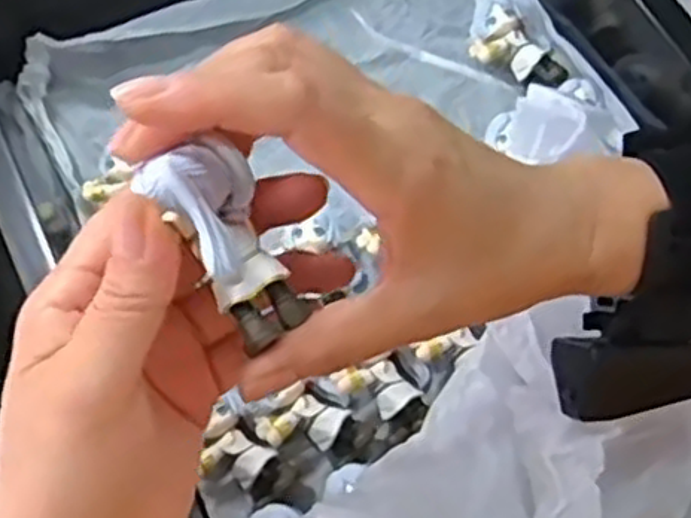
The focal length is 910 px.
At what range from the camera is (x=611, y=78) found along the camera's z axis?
46.2cm

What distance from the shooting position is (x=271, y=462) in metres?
0.406

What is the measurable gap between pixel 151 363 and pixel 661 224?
0.549 feet

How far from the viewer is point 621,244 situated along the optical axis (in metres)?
0.289

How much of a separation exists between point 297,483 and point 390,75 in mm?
227

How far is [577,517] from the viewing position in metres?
0.315

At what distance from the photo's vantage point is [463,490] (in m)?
0.333

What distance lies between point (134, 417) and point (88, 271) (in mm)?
43

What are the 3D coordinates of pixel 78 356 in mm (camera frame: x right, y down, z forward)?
(-68, 26, 241)

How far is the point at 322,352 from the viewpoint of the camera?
0.871ft

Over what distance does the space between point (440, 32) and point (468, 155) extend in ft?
0.844

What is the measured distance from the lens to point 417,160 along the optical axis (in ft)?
0.833

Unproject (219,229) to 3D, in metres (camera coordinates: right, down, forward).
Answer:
(-0.033, -0.007, 0.248)

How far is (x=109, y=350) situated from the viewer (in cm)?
24.1

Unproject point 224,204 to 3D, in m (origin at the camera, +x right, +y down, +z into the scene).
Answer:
(-0.034, -0.015, 0.266)

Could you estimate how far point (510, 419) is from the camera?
1.171 feet
